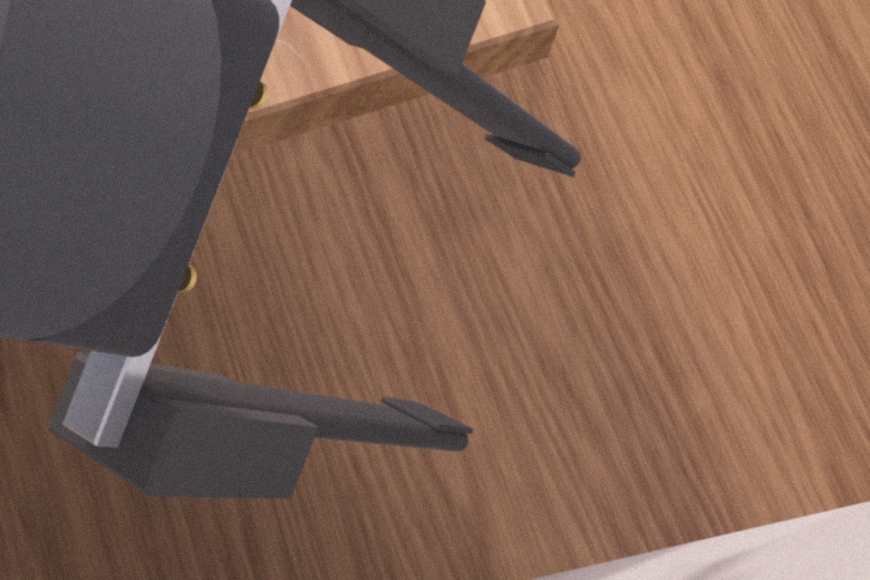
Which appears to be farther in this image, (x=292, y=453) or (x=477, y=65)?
(x=477, y=65)

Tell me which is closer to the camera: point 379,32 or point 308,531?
point 379,32

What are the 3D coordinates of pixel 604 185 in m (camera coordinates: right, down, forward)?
(0.191, -0.118, 1.224)

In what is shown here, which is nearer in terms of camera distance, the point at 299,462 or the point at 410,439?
the point at 299,462

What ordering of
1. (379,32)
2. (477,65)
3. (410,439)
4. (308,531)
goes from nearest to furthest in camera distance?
(379,32) < (410,439) < (477,65) < (308,531)

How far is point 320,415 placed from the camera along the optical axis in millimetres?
237

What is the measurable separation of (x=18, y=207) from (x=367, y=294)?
1038 mm

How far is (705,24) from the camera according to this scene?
1293mm

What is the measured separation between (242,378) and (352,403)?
0.89 meters

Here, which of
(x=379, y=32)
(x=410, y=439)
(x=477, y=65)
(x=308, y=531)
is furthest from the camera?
(x=308, y=531)

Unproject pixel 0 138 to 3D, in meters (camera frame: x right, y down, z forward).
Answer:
(-0.049, -0.017, 0.123)

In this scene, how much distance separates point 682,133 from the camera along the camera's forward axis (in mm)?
1249

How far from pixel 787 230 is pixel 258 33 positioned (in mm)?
1128

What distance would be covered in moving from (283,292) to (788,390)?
0.55m

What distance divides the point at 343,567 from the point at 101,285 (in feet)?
3.20

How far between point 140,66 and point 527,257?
1.06 m

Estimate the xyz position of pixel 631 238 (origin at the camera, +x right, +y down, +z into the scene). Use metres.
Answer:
(0.218, -0.057, 1.207)

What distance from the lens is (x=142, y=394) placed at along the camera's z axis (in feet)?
0.64

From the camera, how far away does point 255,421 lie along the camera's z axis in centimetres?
20.8

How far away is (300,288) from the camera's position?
116.4 cm

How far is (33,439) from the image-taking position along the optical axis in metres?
1.10

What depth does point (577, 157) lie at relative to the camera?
0.29 m

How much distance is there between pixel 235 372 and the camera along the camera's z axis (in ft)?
3.72
